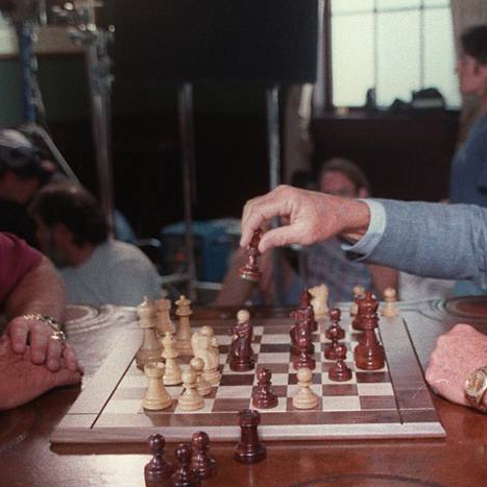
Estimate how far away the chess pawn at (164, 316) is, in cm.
210.2
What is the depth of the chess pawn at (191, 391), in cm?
162.5
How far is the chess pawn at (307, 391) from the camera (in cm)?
160.3
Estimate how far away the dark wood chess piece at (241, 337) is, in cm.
184.6
